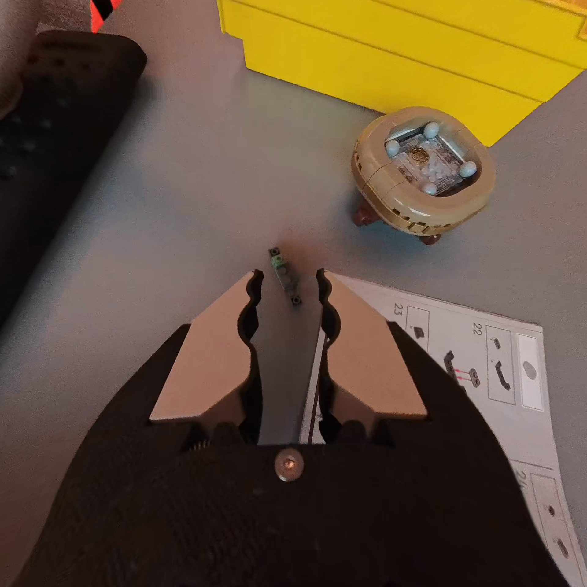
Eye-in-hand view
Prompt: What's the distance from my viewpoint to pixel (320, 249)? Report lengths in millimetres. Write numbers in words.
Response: One hundred ninety-nine millimetres

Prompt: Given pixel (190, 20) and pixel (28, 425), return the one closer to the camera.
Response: Pixel (28, 425)

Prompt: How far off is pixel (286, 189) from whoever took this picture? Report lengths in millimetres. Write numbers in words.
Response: Two hundred thirteen millimetres

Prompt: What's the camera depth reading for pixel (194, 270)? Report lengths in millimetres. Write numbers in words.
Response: One hundred eighty-one millimetres

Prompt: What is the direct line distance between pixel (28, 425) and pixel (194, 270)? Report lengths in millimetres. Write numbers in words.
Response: One hundred twenty-eight millimetres

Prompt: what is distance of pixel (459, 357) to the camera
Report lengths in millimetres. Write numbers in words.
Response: One hundred eighty-three millimetres

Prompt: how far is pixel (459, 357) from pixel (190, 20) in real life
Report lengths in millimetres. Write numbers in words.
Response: Four hundred twenty-one millimetres

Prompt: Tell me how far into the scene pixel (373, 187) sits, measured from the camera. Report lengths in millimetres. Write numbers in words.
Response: One hundred sixty-seven millimetres

